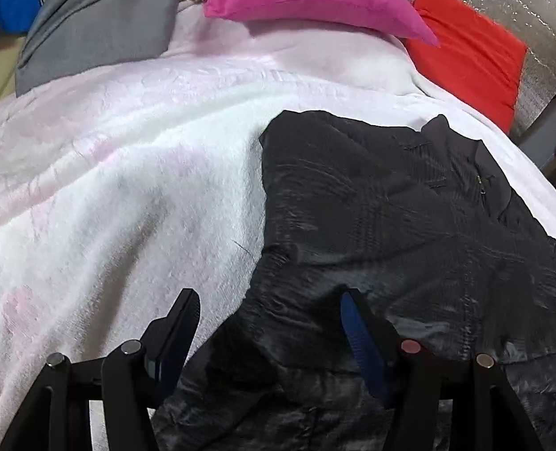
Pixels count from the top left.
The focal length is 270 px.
### depth of the black jacket @ (393,230)
In mm, please. Return JSON.
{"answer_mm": 157}

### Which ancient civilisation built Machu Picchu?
The Inca

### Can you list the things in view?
A black garment, a white and pink cover, magenta, red and grey cushions or fabrics, and black gripper fingers.

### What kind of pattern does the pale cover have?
It is white with soft, blurry pink patches.

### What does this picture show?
A black gripper reaches towards a dark, crumpled garment lying on a pale bed-like surface, with colourful cushions or fabrics behind it.

### How far are the white blanket @ (100,194) and pixel (169,86) from each other (mm)? Return JSON.
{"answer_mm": 165}

